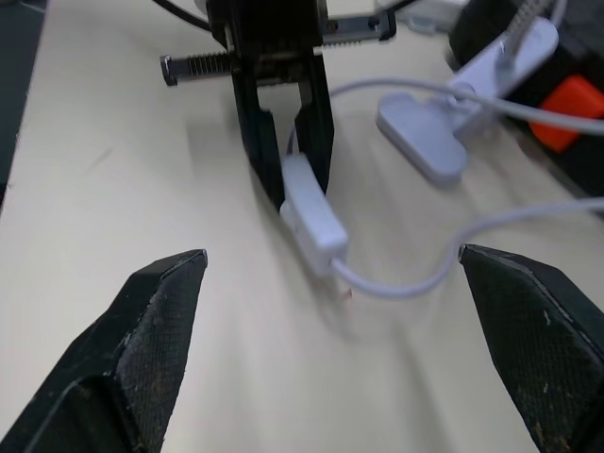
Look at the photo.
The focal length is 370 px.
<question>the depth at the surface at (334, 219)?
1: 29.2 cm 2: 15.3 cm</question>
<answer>2</answer>
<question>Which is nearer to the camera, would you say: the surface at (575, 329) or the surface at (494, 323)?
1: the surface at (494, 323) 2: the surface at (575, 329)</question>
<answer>2</answer>
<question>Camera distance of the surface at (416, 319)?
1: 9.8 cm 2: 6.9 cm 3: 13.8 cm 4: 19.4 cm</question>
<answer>4</answer>
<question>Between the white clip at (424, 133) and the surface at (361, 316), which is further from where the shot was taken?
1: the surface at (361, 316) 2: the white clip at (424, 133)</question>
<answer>2</answer>
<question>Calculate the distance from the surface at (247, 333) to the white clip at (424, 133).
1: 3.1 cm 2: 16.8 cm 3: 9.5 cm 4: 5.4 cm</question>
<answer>2</answer>
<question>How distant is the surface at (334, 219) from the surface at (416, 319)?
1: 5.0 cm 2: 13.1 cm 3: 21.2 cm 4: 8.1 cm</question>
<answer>4</answer>
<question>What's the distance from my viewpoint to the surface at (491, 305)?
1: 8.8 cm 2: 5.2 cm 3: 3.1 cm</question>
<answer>1</answer>
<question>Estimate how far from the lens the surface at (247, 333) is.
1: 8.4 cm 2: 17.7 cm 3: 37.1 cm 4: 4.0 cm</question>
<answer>2</answer>
